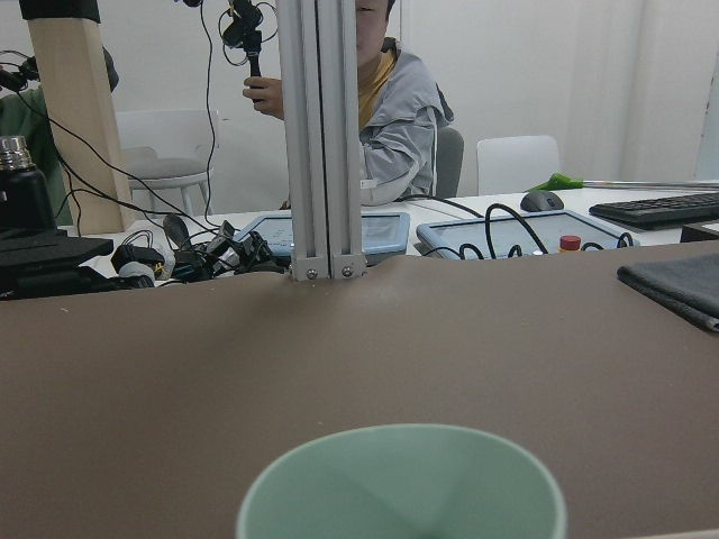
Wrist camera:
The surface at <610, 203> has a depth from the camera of 104.0 centimetres.
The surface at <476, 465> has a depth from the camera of 20.9 centimetres.
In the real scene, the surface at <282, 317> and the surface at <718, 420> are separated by 29.5 centimetres, point to point.
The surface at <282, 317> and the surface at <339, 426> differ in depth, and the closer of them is the surface at <339, 426>.
